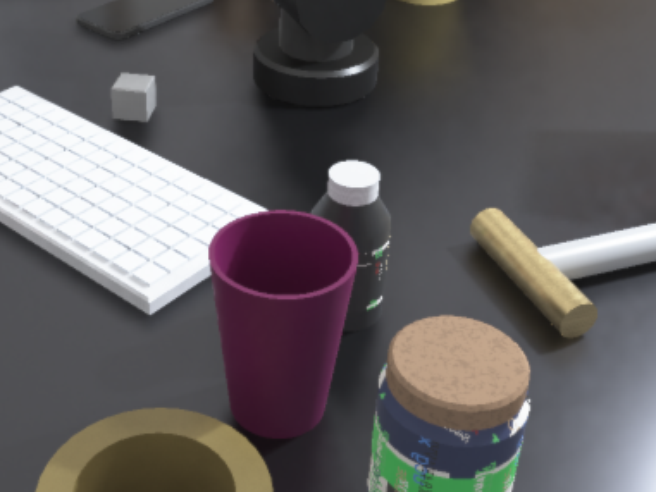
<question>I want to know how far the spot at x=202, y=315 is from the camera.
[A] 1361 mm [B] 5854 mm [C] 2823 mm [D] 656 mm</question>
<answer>D</answer>
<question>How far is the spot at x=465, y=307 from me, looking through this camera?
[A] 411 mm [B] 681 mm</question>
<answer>B</answer>
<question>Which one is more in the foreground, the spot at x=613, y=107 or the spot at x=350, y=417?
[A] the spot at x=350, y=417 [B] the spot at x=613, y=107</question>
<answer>A</answer>
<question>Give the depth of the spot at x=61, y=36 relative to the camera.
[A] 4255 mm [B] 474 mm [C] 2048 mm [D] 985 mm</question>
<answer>D</answer>
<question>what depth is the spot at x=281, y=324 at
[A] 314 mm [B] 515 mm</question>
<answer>B</answer>
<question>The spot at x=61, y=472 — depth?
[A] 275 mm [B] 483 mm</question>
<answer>B</answer>
